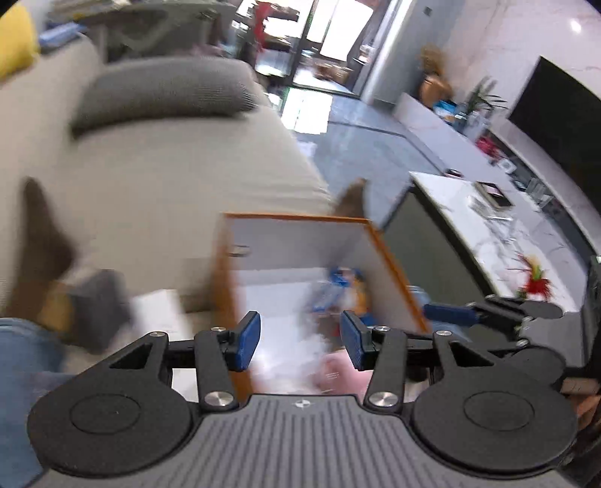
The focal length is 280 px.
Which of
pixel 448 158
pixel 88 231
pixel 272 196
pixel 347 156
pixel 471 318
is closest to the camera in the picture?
pixel 471 318

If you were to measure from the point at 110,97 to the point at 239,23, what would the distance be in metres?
0.96

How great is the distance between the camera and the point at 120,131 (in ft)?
1.71

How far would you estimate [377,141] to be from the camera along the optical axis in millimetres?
2013

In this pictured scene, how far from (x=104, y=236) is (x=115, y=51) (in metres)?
1.08

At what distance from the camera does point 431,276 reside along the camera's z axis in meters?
0.80

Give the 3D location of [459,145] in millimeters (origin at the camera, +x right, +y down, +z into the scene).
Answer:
(1315, -911, 1969)

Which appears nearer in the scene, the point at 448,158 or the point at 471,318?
the point at 471,318

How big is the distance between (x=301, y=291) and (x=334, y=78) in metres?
3.31

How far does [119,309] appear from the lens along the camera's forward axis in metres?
0.28

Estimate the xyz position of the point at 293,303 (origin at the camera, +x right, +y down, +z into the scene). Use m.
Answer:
(-0.013, 0.069, 0.387)

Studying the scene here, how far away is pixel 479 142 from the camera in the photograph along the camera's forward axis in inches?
74.80

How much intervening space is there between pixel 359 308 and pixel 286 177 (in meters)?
0.33

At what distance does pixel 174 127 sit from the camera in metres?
0.58

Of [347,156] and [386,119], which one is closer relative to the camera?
[347,156]

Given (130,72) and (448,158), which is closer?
(130,72)

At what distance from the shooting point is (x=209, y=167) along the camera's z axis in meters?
0.52

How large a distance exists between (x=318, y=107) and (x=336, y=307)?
2.26 meters

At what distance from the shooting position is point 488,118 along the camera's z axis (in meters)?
1.80

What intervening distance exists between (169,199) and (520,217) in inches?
82.97

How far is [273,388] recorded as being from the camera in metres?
0.30

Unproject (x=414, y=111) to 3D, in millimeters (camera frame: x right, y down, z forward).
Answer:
(1086, -1386, 2313)

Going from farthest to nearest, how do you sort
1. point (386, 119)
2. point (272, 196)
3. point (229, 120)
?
point (386, 119) > point (229, 120) > point (272, 196)
